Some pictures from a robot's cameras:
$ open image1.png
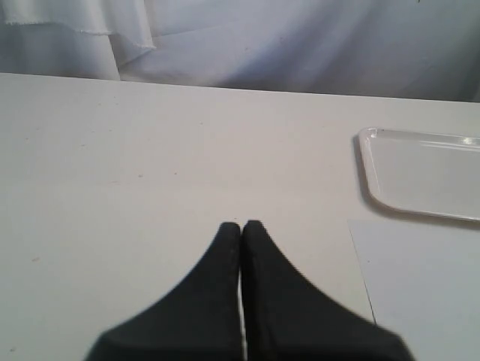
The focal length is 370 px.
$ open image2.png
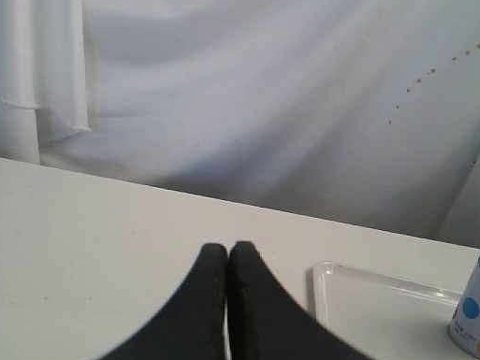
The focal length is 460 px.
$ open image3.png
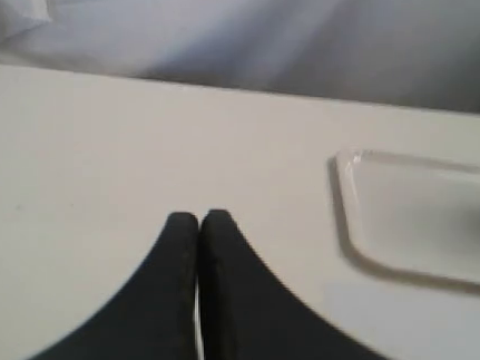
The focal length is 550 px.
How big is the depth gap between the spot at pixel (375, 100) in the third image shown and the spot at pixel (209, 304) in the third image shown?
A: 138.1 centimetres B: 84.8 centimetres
B
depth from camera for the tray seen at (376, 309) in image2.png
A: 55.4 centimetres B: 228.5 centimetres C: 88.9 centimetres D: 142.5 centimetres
A
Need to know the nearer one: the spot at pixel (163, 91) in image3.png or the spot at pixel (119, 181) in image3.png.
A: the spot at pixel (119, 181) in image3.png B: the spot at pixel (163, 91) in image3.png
A
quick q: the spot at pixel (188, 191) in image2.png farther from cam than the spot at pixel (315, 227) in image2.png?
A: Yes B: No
A
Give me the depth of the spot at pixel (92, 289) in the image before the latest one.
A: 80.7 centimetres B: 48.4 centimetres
B
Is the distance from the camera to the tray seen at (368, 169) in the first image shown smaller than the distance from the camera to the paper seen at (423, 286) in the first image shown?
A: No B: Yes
A
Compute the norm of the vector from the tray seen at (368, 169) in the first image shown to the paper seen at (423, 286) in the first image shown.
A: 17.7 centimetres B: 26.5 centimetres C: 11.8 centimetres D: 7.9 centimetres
A
